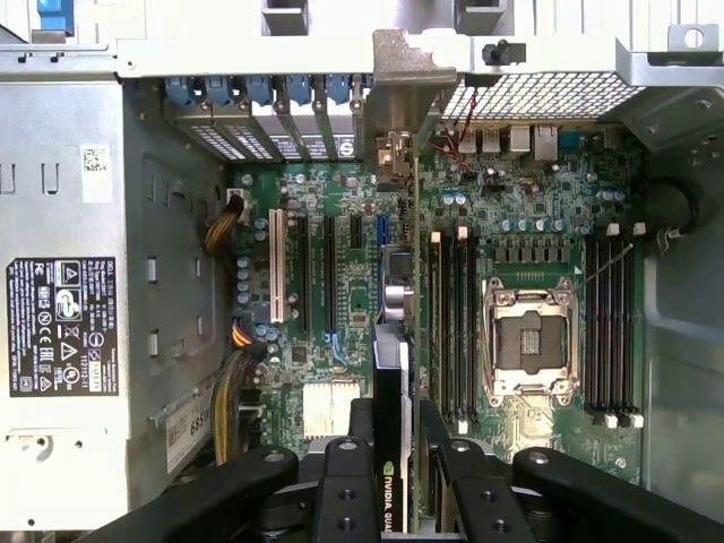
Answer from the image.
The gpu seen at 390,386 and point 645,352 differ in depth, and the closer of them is the gpu seen at 390,386.
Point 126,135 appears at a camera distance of 20.5cm.
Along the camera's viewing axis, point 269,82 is 22.4cm out.
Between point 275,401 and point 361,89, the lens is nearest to point 361,89.
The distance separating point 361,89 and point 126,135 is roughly 11.7cm.
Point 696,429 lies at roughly 29.9cm from the camera.
